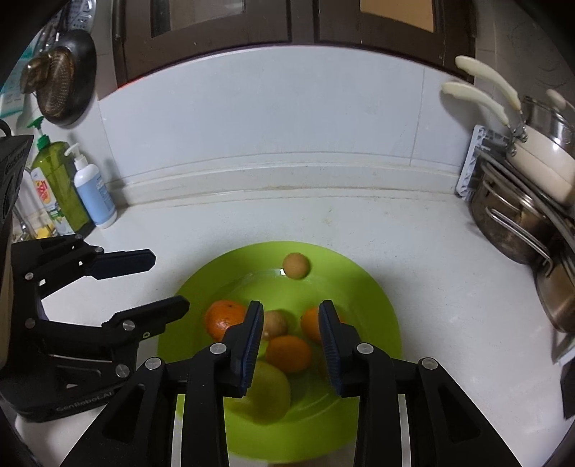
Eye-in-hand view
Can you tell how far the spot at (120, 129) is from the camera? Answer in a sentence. The spot at (120, 129) is at a depth of 281mm.
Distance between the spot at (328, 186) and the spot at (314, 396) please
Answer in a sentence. From the spot at (328, 186) to the spot at (314, 396) it is 325mm.
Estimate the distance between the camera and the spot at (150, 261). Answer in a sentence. The scene depth at the spot at (150, 261) is 145mm.
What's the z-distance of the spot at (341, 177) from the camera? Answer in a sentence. The distance from the camera to the spot at (341, 177) is 366mm.
